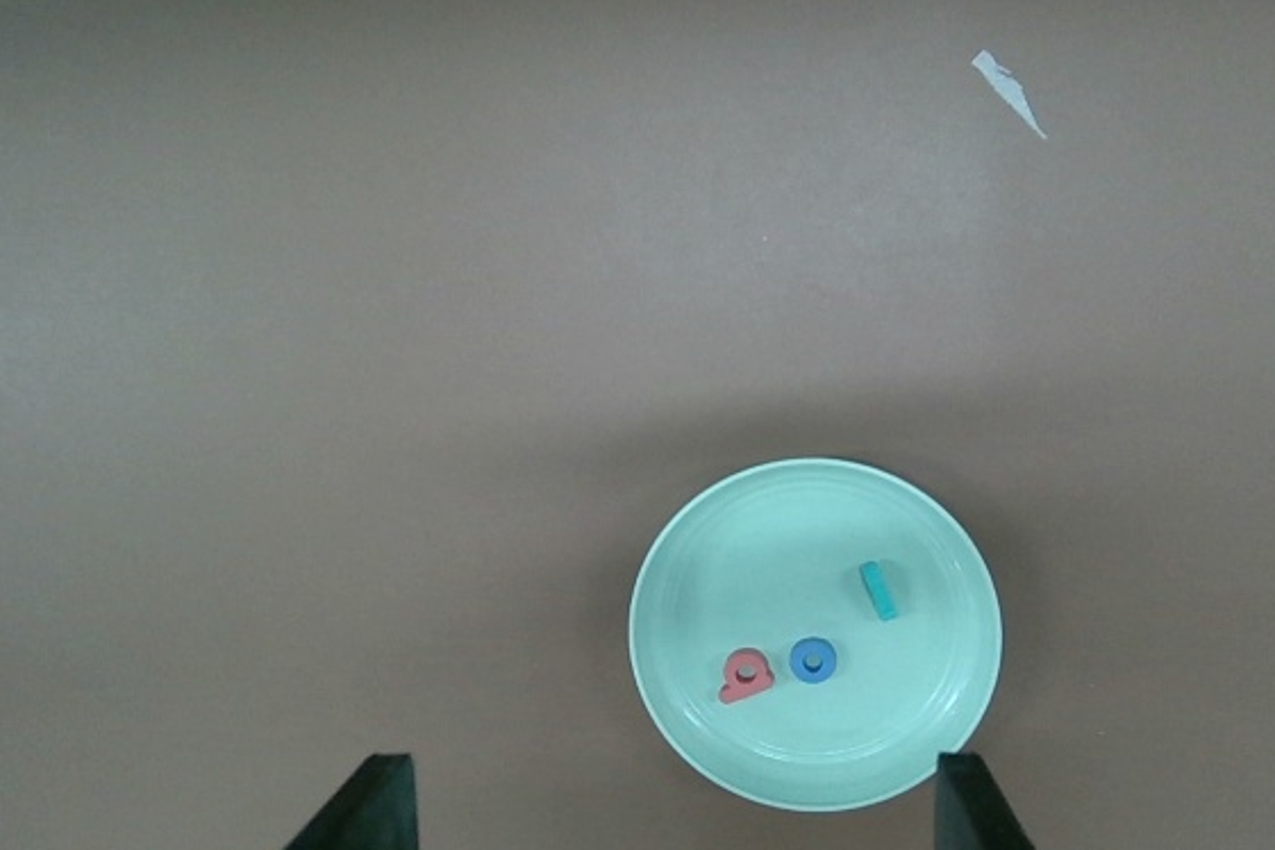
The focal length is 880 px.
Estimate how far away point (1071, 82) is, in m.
0.439
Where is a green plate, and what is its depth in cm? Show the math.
Pixel: (755, 564)
Endpoints: (630, 635), (1001, 635)
Size in the image = 1001 - 630 = 371 px
Physical size ≈ 19.7 cm
Distance = focal length × physical size / size in the image = 880 × 19.7 / 371 = 46.7 cm
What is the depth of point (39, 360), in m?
0.507
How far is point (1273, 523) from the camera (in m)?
0.465
